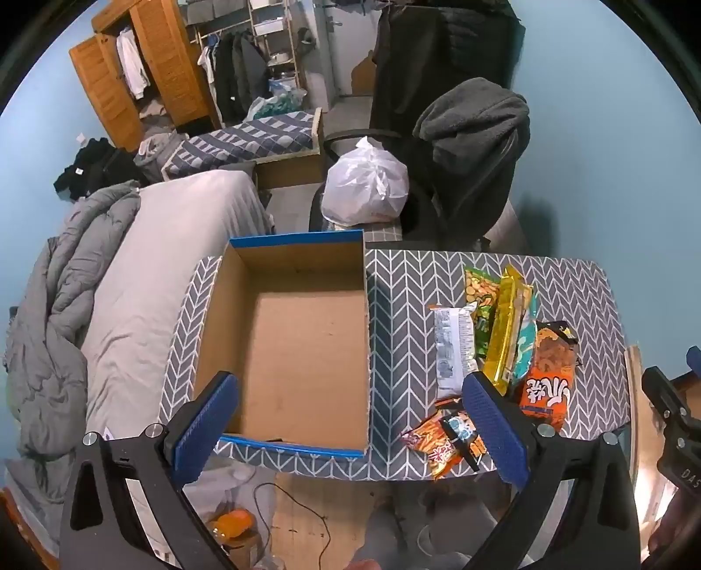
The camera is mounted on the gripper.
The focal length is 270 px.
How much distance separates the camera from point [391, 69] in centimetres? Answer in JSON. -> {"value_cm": 71.7}
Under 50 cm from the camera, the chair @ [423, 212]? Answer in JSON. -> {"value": false}
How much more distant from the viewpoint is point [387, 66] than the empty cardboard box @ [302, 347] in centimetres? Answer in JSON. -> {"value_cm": 29.8}
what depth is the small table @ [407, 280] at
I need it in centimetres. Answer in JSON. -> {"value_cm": 45.7}
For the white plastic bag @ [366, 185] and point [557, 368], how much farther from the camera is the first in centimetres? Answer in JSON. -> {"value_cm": 40.2}
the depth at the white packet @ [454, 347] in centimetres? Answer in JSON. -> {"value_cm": 33.4}
